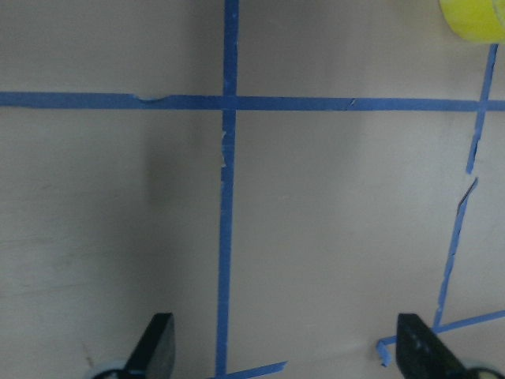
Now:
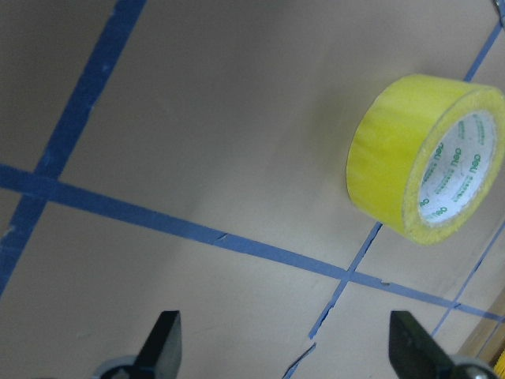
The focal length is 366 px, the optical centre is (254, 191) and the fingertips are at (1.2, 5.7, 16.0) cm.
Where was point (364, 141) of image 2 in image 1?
out of view
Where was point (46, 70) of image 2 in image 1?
[206, 31]
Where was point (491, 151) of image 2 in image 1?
out of view
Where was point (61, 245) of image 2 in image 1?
[252, 136]
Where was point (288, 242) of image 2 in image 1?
[411, 91]
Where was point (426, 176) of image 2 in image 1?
out of view
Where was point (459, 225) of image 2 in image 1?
out of view
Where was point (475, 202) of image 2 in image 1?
out of view
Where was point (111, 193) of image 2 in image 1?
[268, 94]
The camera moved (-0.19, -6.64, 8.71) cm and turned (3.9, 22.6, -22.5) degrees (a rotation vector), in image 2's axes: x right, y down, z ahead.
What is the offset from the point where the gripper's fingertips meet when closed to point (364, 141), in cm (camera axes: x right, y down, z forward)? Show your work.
Match in image 1: out of view, so can't triangulate
Depth ≈ 24.5 cm
Right of the camera = (x - centre x) * depth / focal length = (364 - 254) * 24.5 / 366 = 7.4 cm
Down from the camera = (y - centre y) * depth / focal length = (141 - 191) * 24.5 / 366 = -3.3 cm
From the fingertips = (right, down, depth) - fingertips = (7.4, -3.3, 24.5) - (1.2, 5.7, 16.0) = (6.2, -9.0, 8.5) cm
Between the fingers? no
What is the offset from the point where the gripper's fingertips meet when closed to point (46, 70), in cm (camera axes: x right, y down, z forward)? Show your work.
Match in image 1: (206, 31)
Lens distortion: small
Corrected for the turn = (206, 31) rotated by (-3.9, -22.6, 22.5) degrees = (120, 9)
Shift in x = 120 - 46 = 74 px
Pixels from centre = 120 - 254 = -134 px
Depth = (focal length * move right - pixels from centre * move ahead) / shift = (366 * (-0.19) - (-134) * 8.71) / 74 = (-69.54 - (-1167.14)) / 74 = 1097.6 / 74 = 14.8 cm
Right of the camera = (x - centre x) * depth / focal length = (46 - 254) * 14.8 / 366 = -8.4 cm
Down from the camera = (y - centre y) * depth / focal length = (70 - 191) * 14.8 / 366 = -4.9 cm
From the fingertips = (right, down, depth) - fingertips = (-8.4, -4.9, 14.8) - (1.2, 5.7, 16.0) = (-9.6, -10.6, -1.2) cm
Between the fingers? no
